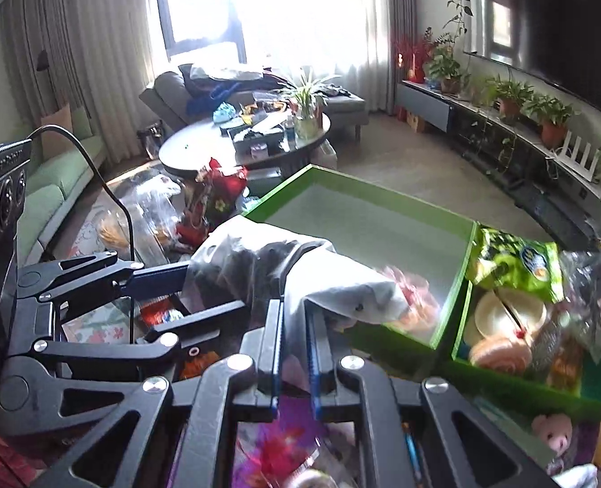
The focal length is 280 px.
### Tell me if the point at (361, 23) is nearer to the camera than 3 meters.
A. No B. Yes
B. Yes

### the camera and the point at (262, 451) more than 0.07 meters apart?
A. Yes B. No
A. Yes

### how far away is the point at (136, 99) from the point at (361, 23)
A. 1.08 meters B. 2.06 meters
B. 2.06 meters

### How far does the point at (136, 99) lie from the point of view of this shot?
A. 1.79 meters B. 1.04 meters C. 0.35 meters D. 0.60 meters
A. 1.79 meters

### What depth would a depth sensor at the camera report for the point at (334, 119)?
A. 4.25 meters B. 2.67 meters C. 1.05 meters D. 1.68 meters
D. 1.68 meters

### depth from camera for the point at (98, 367)
A. 0.07 meters B. 0.04 meters
A. 0.07 meters

